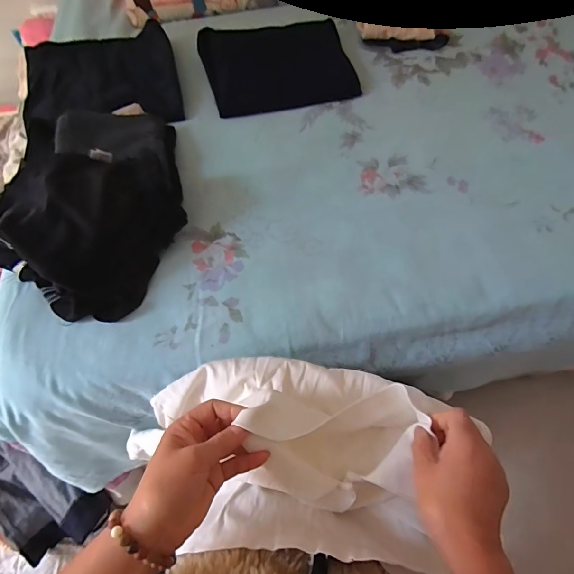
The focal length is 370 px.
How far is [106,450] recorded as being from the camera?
0.603 m

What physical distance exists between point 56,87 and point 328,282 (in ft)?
2.294

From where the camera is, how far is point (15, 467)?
0.700 meters

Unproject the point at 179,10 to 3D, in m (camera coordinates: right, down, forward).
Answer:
(-0.273, -0.701, 0.929)

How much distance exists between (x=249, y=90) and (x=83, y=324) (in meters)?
0.561

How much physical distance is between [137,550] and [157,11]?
1.116m

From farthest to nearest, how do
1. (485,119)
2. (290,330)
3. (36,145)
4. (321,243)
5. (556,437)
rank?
1. (556,437)
2. (485,119)
3. (36,145)
4. (321,243)
5. (290,330)

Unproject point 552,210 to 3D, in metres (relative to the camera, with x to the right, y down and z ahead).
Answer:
(0.438, -0.125, 0.604)

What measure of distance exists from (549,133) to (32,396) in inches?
38.19

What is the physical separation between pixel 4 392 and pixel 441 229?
68.6 cm

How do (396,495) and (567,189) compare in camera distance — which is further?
(567,189)

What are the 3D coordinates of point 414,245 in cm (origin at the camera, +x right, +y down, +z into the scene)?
(20.2, -6.5, 57.9)

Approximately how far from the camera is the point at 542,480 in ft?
3.008

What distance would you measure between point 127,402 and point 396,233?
1.570ft

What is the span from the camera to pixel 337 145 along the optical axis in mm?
707

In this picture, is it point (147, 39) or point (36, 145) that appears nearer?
point (36, 145)

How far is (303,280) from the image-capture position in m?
0.547

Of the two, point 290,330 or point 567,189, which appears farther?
point 567,189

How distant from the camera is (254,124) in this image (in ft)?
2.460

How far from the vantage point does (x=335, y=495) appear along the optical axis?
0.367 metres

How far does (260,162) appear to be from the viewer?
68.5 centimetres

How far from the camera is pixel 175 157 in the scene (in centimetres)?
68.5

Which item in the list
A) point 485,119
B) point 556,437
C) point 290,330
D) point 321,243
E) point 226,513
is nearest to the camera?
point 226,513
